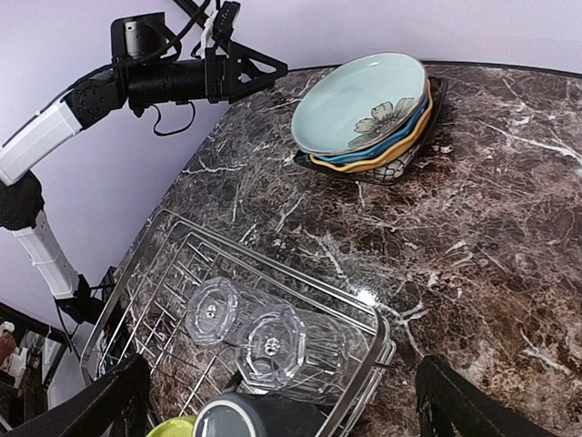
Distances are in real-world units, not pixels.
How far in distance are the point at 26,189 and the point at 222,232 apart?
1.175ft

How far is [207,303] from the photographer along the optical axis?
0.274 metres

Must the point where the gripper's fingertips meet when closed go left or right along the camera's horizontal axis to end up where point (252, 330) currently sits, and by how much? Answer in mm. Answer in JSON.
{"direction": "left", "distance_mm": 24}

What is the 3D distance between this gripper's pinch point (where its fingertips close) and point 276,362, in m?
0.119

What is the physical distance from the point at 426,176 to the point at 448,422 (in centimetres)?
30.9

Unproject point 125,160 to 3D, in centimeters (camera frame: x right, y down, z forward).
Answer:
(-42.1, -15.7, 75.7)

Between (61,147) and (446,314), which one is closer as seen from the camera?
(446,314)

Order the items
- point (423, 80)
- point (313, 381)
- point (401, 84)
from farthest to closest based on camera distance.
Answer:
point (401, 84) → point (423, 80) → point (313, 381)

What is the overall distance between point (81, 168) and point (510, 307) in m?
0.888

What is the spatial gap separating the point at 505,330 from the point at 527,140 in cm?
21.1

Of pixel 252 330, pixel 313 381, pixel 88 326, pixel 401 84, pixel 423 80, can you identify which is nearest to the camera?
pixel 313 381

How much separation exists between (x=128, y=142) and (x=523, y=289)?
862mm

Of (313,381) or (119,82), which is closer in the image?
(313,381)

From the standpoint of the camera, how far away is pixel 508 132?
0.942 feet

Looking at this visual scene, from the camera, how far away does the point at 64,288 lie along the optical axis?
518mm

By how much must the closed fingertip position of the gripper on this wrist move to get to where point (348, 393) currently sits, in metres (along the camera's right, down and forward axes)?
(0.039, 0.051, 0.068)

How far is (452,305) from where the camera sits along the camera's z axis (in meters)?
0.249

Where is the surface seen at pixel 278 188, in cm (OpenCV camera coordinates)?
(-0.6, -5.0, 49.8)

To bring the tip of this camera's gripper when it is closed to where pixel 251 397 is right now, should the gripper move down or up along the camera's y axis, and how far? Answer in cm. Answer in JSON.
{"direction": "down", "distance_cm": 8.0}

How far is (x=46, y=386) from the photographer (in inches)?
29.82

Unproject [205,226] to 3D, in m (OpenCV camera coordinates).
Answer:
(-0.147, 0.013, 0.580)

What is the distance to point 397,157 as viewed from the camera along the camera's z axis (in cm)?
34.1

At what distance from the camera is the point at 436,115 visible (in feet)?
1.103

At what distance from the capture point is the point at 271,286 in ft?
1.308

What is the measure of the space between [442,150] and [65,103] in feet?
1.601

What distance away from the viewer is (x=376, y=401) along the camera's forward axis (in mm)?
243

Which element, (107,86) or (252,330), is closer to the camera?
(252,330)
